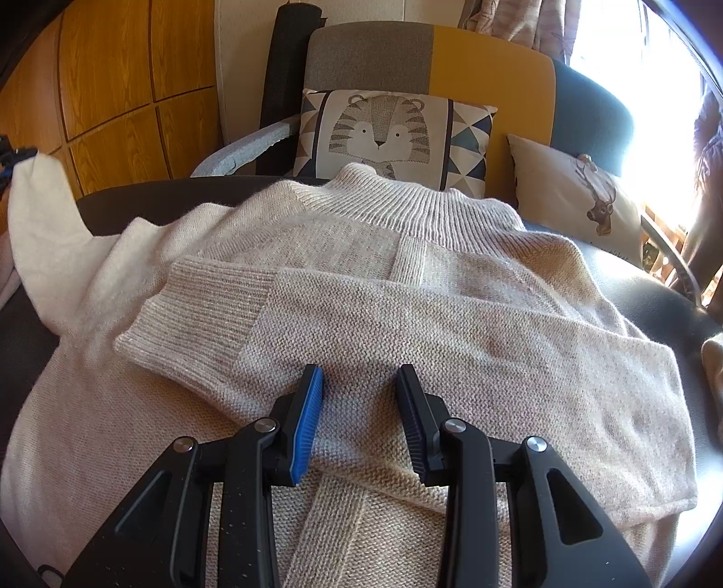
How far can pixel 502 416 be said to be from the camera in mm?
108

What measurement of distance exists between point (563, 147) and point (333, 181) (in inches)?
30.02

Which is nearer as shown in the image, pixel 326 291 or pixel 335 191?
pixel 326 291

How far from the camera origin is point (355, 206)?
0.231 m

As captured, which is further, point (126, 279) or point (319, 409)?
point (126, 279)

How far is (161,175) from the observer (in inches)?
31.14

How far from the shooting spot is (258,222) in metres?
0.216

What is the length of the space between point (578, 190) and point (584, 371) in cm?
65.4

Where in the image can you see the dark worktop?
[678,326]

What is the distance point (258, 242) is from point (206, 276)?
0.051 metres

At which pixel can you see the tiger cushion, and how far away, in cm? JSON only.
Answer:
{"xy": [379, 131], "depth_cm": 58.6}

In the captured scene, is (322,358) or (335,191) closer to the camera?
(322,358)

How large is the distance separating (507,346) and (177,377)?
0.170 metres

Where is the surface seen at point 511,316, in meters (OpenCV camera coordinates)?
(0.090, 0.007, 0.147)

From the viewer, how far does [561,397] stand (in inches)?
4.36

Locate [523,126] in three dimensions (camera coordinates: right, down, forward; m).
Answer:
(0.462, -0.494, 0.556)

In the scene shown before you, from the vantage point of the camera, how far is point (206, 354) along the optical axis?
0.124 metres

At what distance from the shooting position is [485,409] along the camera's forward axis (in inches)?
4.36

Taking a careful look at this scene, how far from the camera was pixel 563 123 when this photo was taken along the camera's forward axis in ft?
1.681
